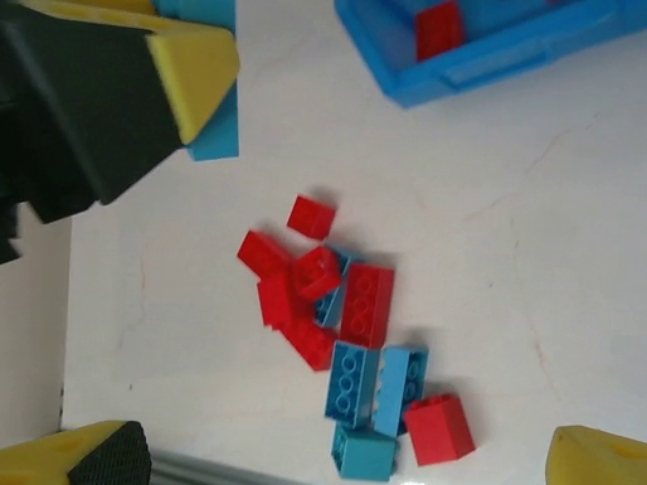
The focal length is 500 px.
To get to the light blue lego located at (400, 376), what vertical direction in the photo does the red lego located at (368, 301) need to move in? down
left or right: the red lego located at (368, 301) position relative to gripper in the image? right
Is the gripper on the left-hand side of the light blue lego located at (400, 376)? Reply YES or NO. YES
